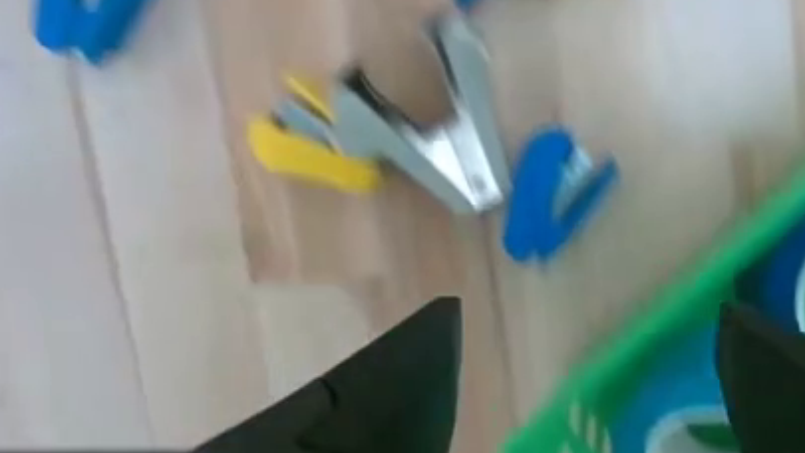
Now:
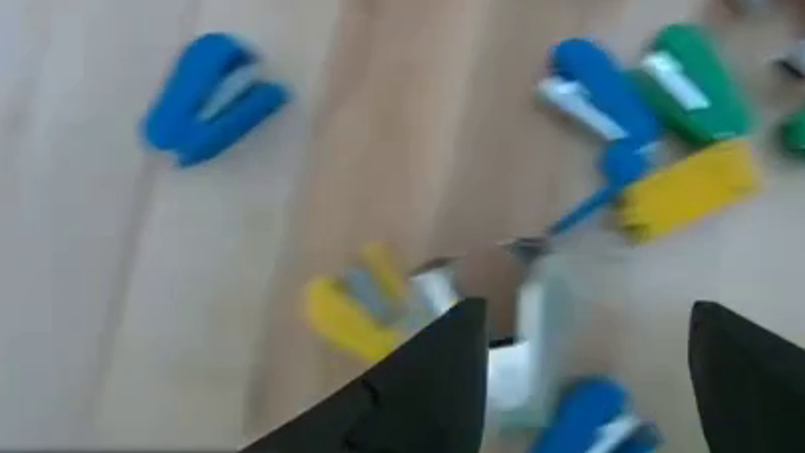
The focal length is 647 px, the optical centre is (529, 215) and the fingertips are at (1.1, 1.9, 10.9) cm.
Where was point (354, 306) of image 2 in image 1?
[300, 138]
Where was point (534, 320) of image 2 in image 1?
[463, 92]
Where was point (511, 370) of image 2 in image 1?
[462, 151]
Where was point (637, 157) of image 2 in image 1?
out of view
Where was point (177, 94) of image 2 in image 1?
out of view
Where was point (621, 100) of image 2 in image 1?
out of view
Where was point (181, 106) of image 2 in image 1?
out of view
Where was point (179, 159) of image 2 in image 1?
[85, 56]
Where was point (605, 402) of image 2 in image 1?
[555, 147]
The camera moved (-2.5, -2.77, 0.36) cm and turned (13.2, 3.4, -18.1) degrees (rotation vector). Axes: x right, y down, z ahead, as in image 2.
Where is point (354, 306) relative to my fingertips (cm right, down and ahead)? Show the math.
Same point in image 1: (300, 138)
Lens distortion: small
With the camera's turn undone = (300, 138) rotated by (-13.2, -3.4, 18.1) degrees = (272, 211)
Disparity in y = 211 - 306 = -95 px
Pixels from centre = 211 - 215 = -4 px
Depth = (focal length * move down - pixels from centre * move ahead) / disparity = (647 * (-2.77) - (-4) * 0.36) / (-95) = (-1792.19 - (-1.44)) / (-95) = -1790.75 / (-95) = 18.9 cm
Right of the camera = (x - centre x) * depth / focal length = (354 - 529) * 18.9 / 647 = -5.1 cm
Down from the camera = (y - centre y) * depth / focal length = (306 - 215) * 18.9 / 647 = 2.7 cm
From the fingertips = (right, down, depth) - fingertips = (-5.1, 2.7, 18.9) - (1.1, 1.9, 10.9) = (-6.2, 0.8, 8.0) cm
If I closed now, would that point be between the fingertips? no
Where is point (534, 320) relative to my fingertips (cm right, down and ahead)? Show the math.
Same point in image 1: (463, 92)
Lens distortion: small
With the camera's turn undone = (463, 92) rotated by (-13.2, -3.4, 18.1) degrees = (444, 220)
Disparity in y = 220 - 320 = -100 px
Pixels from centre = 220 - 215 = 5 px
Depth = (focal length * move down - pixels from centre * move ahead) / disparity = (647 * (-2.77) - 5 * 0.36) / (-100) = (-1792.19 - 1.8) / (-100) = -1793.99 / (-100) = 17.9 cm
Right of the camera = (x - centre x) * depth / focal length = (534 - 529) * 17.9 / 647 = 0.1 cm
Down from the camera = (y - centre y) * depth / focal length = (320 - 215) * 17.9 / 647 = 2.9 cm
From the fingertips = (right, down, depth) - fingertips = (0.1, 2.9, 17.9) - (1.1, 1.9, 10.9) = (-1.0, 1.0, 7.0) cm
If I closed now, would that point be between the fingertips? no
